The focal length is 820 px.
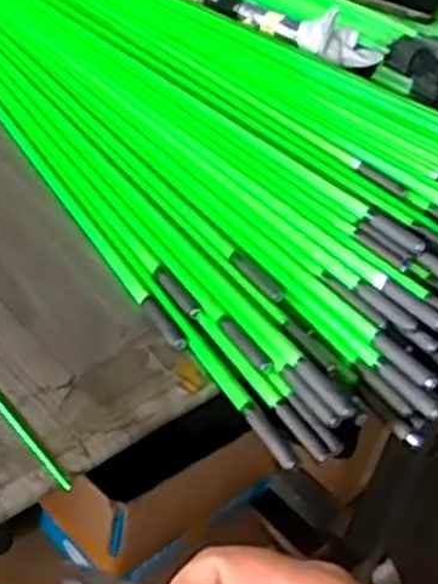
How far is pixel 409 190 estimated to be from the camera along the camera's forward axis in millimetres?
547

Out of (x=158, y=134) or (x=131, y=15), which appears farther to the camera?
(x=131, y=15)

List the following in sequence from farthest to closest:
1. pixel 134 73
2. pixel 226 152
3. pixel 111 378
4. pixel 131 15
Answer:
pixel 131 15, pixel 134 73, pixel 226 152, pixel 111 378

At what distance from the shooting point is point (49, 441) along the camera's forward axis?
15.84 inches

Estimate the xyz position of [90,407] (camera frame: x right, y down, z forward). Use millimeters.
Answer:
(-66, 59, 422)

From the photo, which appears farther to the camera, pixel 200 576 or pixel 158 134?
pixel 158 134

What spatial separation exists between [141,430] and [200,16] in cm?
44.0

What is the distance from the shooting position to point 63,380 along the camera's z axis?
435 mm

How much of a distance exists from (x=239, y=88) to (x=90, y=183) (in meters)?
0.152

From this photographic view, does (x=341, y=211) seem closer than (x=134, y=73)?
Yes

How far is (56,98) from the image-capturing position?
24.96 inches

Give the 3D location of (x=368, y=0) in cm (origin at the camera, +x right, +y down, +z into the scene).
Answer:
(13.7, -26.8, 76.1)

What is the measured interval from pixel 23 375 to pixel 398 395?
0.642ft

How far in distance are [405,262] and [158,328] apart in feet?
0.478

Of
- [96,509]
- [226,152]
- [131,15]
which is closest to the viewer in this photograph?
[226,152]

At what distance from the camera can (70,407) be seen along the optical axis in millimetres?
421

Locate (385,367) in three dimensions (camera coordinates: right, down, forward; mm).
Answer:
(86, 39, 448)

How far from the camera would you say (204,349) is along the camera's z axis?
460 mm

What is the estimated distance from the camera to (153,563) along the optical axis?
1.047 metres

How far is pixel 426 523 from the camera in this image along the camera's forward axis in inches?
60.88

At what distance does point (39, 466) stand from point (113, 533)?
0.574 metres

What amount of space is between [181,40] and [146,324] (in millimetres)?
318

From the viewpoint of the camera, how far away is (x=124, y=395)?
0.432 m
